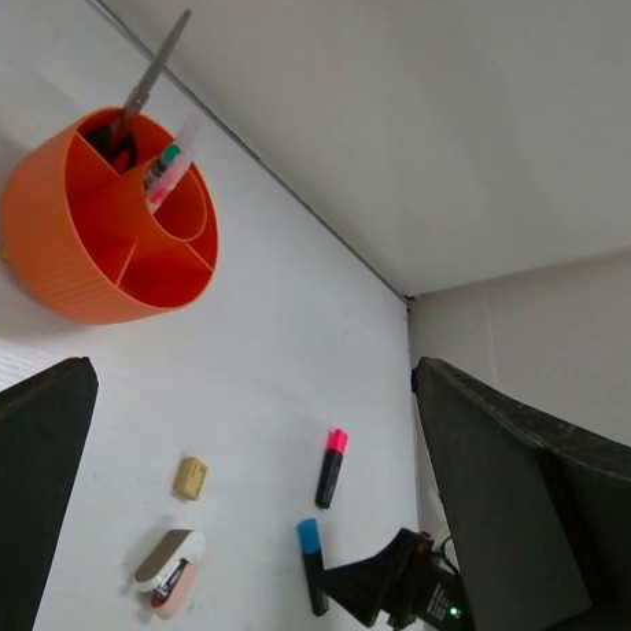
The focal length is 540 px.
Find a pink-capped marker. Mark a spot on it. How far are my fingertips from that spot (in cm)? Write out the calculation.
Where the fingertips would meet: pixel (254, 368), depth ≈ 14.9 cm
Pink-capped marker: pixel (329, 467), depth ≈ 68.4 cm
Forward = object depth − fingertip depth = 68.4 − 14.9 = 53.5 cm
Right of the fingertips ≈ 7.5 cm
Down from the fingertips ≈ 18.5 cm
Straight-line distance = √(forward² + right² + down²) = √(53.5² + 7.5² + 18.5²) = 57.1 cm
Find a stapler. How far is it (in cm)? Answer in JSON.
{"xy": [169, 554], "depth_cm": 42.7}
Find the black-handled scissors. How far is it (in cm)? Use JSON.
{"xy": [151, 76], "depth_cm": 36.1}
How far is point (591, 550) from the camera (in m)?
0.068
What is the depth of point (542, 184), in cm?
75.6
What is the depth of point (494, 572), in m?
0.099
